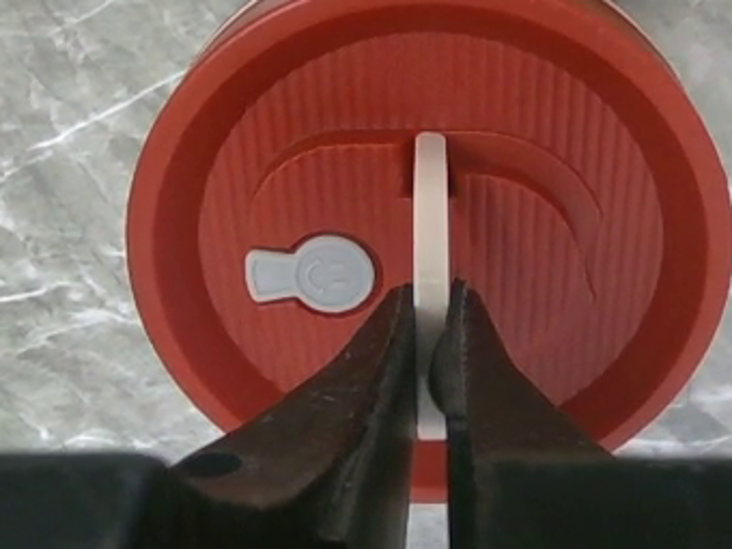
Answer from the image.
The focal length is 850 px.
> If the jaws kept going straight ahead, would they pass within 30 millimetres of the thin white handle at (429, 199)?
Yep
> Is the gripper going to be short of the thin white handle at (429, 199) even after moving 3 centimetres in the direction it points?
Nope
